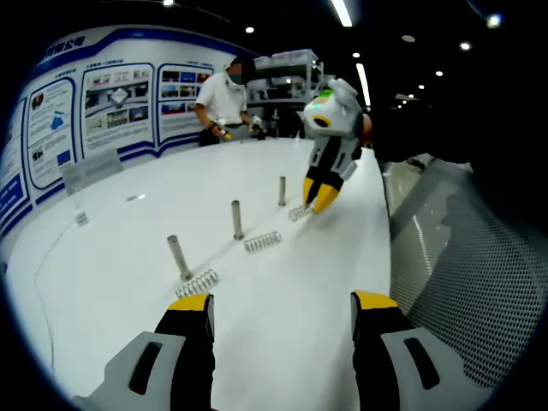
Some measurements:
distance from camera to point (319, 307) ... 16.2 centimetres.
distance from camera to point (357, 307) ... 8.3 centimetres.
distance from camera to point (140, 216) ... 30.5 centimetres.
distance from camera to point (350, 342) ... 12.4 centimetres.
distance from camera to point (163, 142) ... 184.0 centimetres.
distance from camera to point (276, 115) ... 252.8 centimetres.
